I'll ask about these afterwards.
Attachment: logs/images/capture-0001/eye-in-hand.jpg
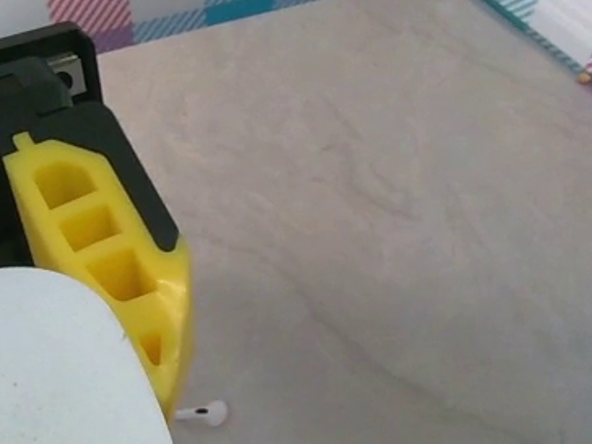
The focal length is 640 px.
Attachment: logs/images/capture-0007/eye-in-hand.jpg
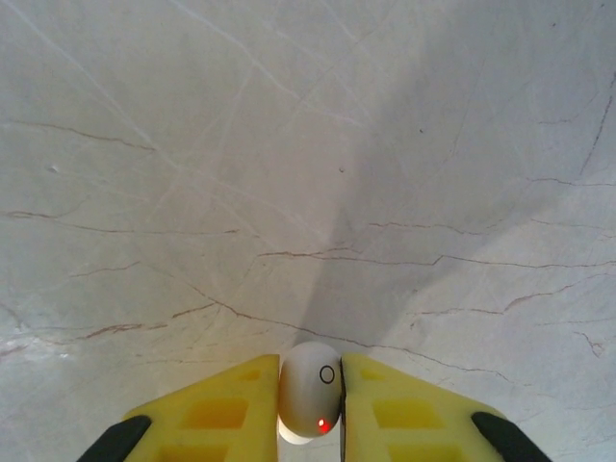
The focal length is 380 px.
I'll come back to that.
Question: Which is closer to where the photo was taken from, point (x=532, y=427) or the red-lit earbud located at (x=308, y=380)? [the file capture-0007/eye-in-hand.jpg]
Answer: the red-lit earbud located at (x=308, y=380)

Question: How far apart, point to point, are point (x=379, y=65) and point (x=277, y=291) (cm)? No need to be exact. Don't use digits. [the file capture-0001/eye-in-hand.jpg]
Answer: thirty centimetres

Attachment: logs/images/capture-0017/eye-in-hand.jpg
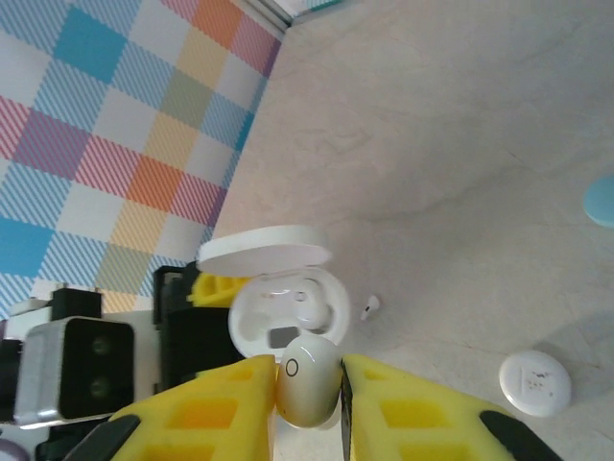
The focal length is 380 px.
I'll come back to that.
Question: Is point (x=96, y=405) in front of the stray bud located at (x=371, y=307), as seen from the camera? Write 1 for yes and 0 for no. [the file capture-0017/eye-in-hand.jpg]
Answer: 1

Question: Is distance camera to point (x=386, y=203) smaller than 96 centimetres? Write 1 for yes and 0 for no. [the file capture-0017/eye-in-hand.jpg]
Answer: 1

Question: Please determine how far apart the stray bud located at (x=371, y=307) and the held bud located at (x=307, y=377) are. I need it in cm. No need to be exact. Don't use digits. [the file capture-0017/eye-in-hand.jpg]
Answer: thirty-five centimetres

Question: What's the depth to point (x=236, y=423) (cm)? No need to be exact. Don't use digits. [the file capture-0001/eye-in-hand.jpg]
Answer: thirty-nine centimetres

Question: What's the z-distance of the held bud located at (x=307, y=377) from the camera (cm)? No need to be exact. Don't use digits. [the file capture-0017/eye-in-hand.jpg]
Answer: nine centimetres

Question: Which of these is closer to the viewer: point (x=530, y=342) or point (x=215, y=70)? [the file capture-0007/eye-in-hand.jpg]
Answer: point (x=215, y=70)

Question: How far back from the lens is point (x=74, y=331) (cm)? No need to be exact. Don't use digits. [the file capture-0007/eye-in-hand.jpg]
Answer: eight centimetres

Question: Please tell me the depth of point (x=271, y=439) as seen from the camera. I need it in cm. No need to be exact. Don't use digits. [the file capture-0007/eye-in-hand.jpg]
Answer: seven centimetres

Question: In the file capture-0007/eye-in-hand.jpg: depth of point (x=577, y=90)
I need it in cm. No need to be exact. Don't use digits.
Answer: ten centimetres

